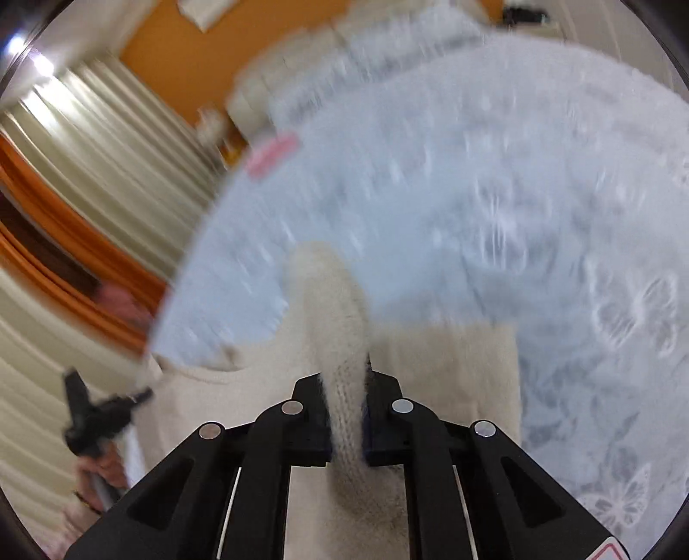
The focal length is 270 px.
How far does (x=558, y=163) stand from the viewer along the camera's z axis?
22.8 cm

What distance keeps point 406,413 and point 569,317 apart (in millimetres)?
186

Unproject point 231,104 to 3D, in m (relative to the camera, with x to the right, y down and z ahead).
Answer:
(-0.789, -1.284, 1.383)

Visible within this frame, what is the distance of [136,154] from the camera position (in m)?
1.202

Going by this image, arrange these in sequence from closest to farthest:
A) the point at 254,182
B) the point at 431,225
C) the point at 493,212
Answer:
the point at 493,212 < the point at 431,225 < the point at 254,182

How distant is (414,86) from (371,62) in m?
0.509

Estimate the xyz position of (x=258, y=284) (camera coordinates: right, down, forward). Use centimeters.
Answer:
(-15.2, -0.9, 44.8)

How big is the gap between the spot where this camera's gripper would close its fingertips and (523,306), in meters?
0.165

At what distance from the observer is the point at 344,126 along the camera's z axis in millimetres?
693

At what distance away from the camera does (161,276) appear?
1.287 meters

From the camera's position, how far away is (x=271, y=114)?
1.257m

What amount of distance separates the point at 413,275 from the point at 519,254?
0.115 meters

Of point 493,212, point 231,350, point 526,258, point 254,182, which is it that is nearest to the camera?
point 526,258

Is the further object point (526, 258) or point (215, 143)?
point (215, 143)

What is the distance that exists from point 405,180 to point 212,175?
205.2cm

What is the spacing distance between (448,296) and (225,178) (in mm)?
2026

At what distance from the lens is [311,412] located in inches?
3.23

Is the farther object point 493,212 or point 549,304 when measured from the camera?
point 493,212

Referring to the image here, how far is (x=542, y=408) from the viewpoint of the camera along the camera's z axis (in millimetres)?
142

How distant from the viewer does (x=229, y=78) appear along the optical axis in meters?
1.374

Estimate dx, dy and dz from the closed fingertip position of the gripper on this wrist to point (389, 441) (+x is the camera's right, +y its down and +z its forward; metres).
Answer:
(0.012, 0.008, -0.061)

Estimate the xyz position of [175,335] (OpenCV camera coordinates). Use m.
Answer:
(-0.440, 0.117, 0.578)

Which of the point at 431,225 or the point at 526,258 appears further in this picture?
the point at 431,225

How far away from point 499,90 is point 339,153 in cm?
41.6

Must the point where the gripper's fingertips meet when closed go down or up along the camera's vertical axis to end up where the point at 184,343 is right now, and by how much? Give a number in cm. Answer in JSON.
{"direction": "down", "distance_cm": 8.5}

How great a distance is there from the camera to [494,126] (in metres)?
0.331

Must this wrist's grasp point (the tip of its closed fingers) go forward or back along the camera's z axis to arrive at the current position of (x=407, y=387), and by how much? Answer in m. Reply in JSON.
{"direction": "forward", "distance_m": 0.072}
